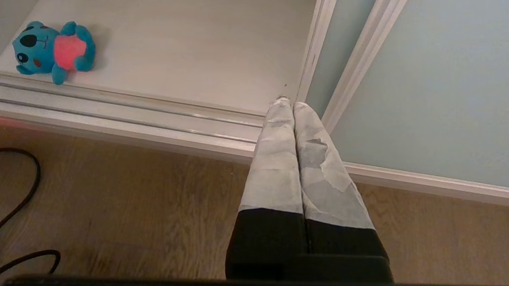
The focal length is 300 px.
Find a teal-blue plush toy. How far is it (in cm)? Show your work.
Pixel: (53, 51)
Edge pixels: (53, 82), (54, 29)
Apparent size = sqrt((54 - 53)^2 + (82 - 29)^2) = 53 px
Actual size ≈ 12.1 cm
Distance from the camera = focal length * actual size / apparent size = 300 * 12.1 / 53 = 68.5 cm
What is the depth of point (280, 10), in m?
0.84
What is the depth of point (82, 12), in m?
0.80
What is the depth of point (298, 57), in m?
0.77
